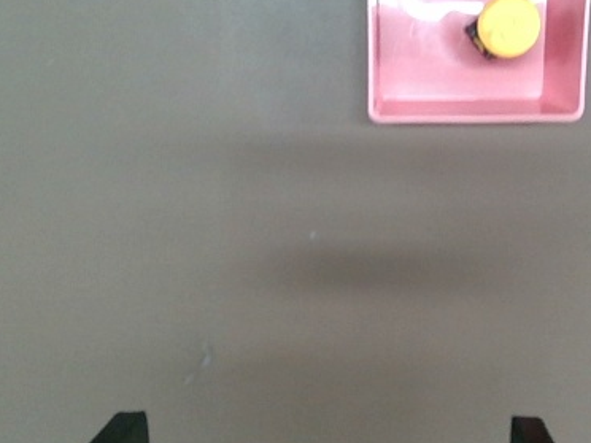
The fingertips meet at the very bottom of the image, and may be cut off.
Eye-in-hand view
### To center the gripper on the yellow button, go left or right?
Right.

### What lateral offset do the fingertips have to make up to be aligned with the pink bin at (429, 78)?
Right 55mm.

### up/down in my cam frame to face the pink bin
Up.

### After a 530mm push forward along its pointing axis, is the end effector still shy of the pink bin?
No.

